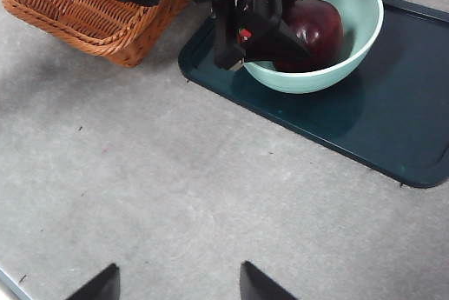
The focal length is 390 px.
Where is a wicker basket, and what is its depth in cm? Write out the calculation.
Position in the image: (63, 4)
Endpoints: (2, 0), (161, 31)
Span in the image = sqrt((161 - 2)^2 + (31 - 0)^2) = 162 px
True span: about 17.8 cm
Depth = focal length * true span / span in the image = 390 * 17.8 / 162 = 42.9 cm
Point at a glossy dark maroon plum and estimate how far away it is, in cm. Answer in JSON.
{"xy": [314, 19], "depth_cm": 31.3}
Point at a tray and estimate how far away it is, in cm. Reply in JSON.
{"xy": [384, 117], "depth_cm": 32.7}
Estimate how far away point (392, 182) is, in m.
0.31
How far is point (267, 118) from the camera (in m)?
0.36
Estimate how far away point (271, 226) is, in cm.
31.8
